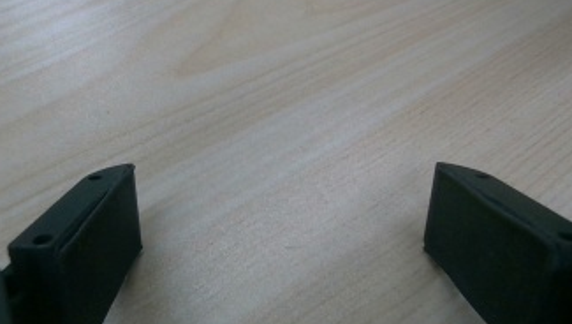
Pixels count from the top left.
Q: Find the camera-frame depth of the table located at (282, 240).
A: roughly 4.0 in
